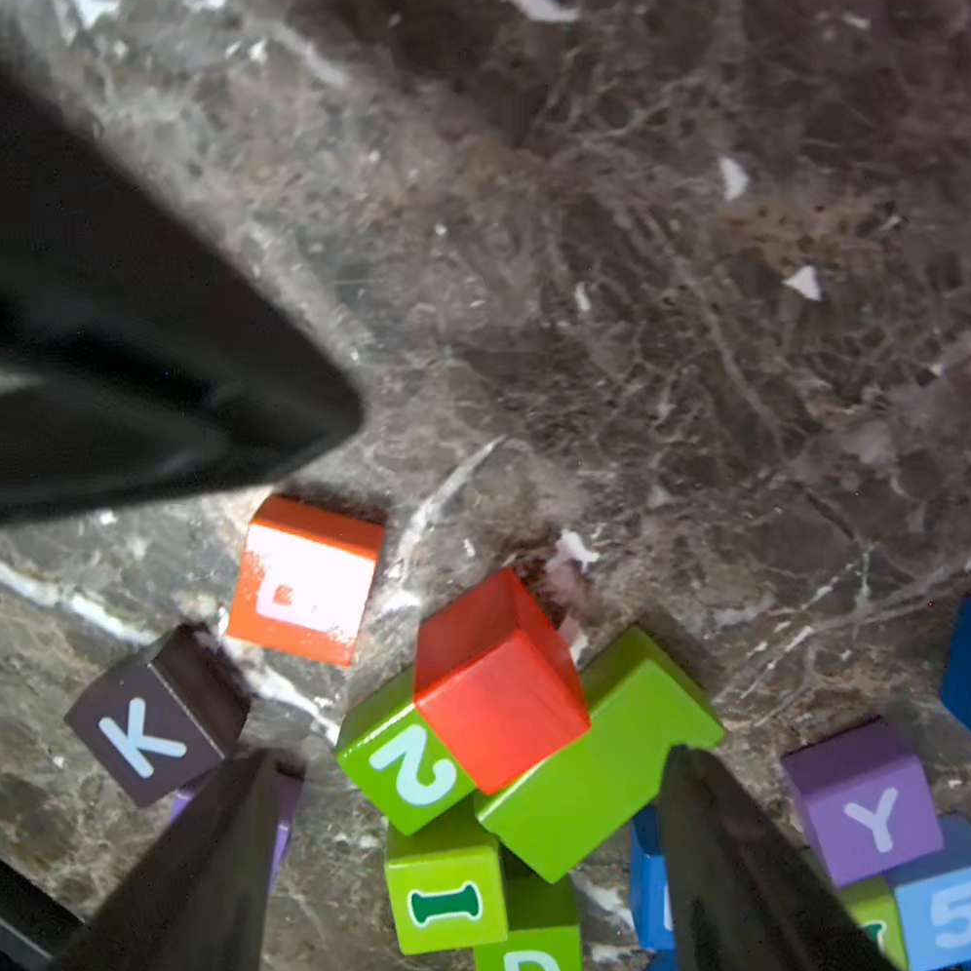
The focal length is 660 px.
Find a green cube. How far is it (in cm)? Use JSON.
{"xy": [555, 814], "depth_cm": 16.1}
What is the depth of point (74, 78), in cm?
13.7
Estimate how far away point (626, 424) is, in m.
0.156
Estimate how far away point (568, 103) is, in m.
0.140
